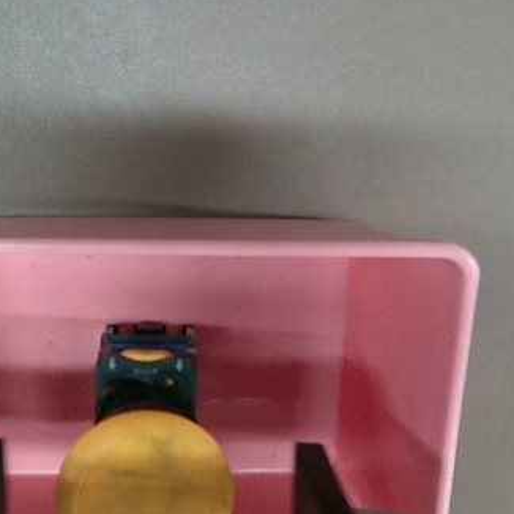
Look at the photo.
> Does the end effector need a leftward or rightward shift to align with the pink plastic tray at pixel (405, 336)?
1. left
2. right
2
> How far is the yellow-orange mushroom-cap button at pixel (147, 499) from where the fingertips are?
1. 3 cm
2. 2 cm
1
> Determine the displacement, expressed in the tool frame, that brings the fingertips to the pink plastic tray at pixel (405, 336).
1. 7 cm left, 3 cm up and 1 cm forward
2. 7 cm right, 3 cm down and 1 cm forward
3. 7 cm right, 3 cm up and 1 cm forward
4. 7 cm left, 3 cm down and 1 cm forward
3
